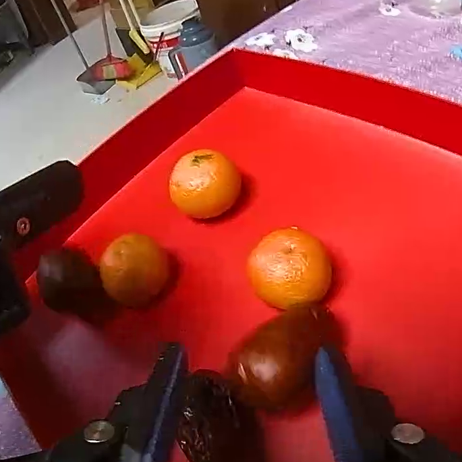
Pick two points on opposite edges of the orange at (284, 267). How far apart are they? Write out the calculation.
True size: about 3.2 cm
Opposite edges: (248, 275), (330, 259)
Apparent size = sqrt((330 - 248)^2 + (275 - 259)^2) = 84 px
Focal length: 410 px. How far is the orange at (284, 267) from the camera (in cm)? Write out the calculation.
Depth = focal length * true size / apparent size = 410 * 3.2 / 84 = 15.6 cm
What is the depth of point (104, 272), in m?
0.18
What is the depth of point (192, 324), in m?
0.18
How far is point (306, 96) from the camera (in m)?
0.25
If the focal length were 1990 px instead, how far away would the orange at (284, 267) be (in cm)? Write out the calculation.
Depth = focal length * true size / apparent size = 1990 * 3.2 / 84 = 75.8 cm
